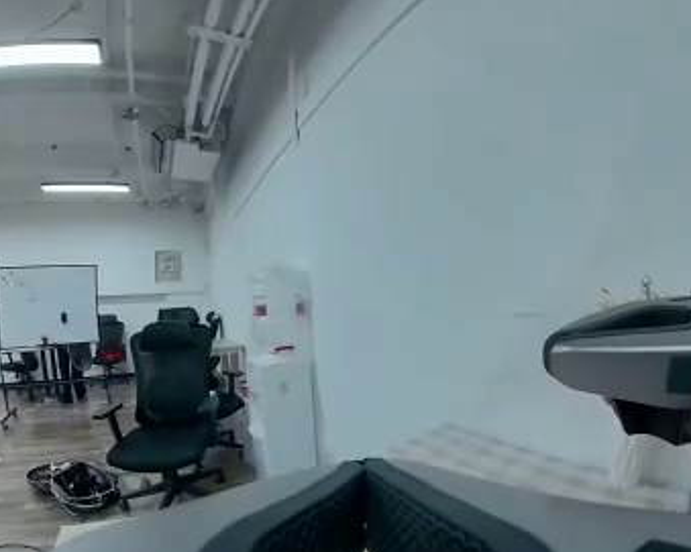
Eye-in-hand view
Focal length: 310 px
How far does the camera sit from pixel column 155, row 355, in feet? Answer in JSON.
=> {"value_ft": 5.5}
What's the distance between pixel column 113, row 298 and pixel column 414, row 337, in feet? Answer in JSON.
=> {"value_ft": 16.9}
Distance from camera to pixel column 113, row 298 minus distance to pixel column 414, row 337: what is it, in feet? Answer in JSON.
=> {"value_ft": 10.9}
